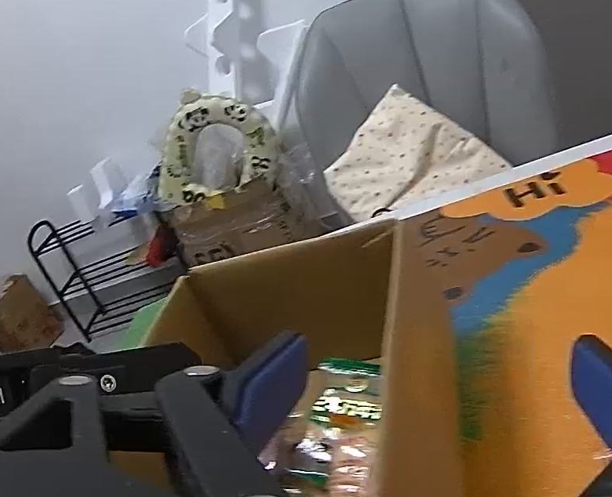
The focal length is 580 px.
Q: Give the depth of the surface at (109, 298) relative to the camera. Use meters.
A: 2.41 m
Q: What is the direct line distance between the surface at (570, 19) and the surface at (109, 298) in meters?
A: 2.10 m
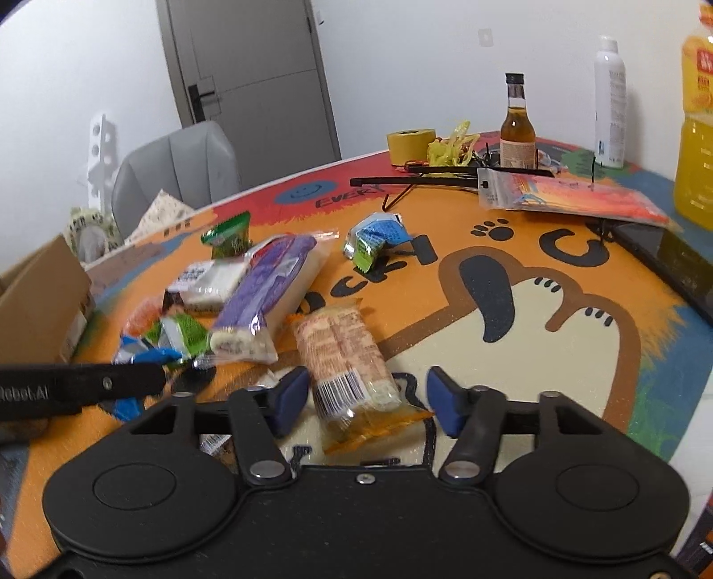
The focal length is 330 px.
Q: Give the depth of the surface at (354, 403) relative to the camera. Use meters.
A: 0.14 m
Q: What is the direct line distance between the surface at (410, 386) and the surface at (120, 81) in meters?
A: 2.09 m
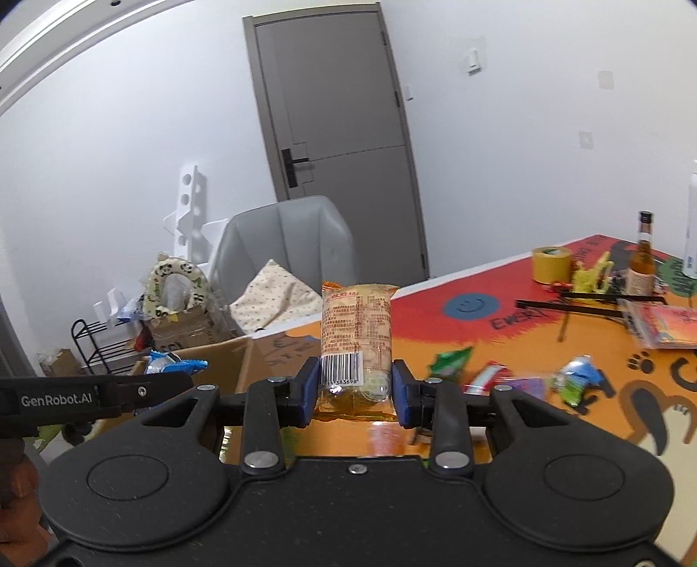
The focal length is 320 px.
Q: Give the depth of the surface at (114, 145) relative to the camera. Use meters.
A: 1.44 m
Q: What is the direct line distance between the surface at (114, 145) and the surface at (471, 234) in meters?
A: 2.15 m
